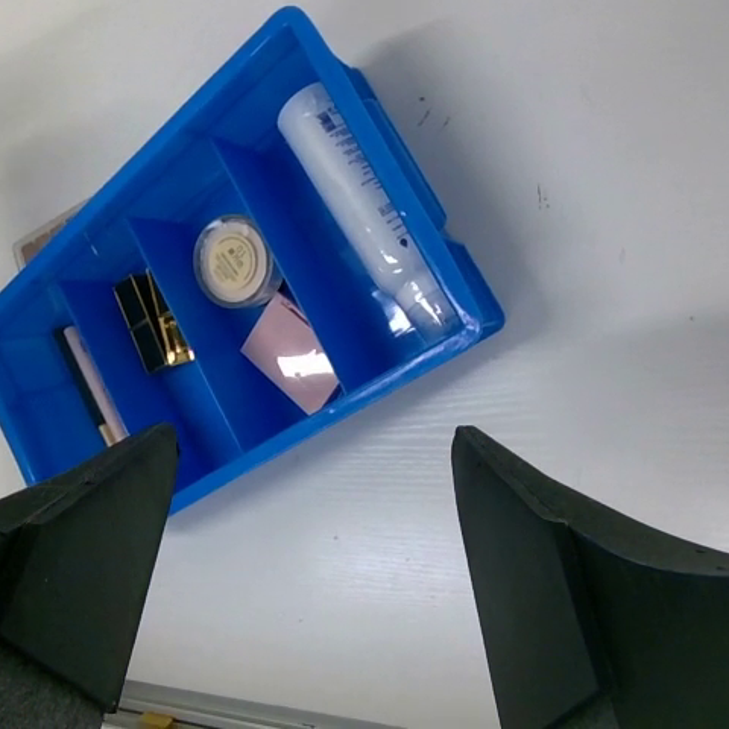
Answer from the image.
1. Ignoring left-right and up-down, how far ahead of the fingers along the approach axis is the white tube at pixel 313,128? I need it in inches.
9.4 inches
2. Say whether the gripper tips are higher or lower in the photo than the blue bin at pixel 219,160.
Lower
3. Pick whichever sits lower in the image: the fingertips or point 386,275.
The fingertips
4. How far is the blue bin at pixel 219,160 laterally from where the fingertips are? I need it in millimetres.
Left by 65 millimetres
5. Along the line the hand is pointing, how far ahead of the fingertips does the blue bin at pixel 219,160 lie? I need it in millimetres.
239 millimetres
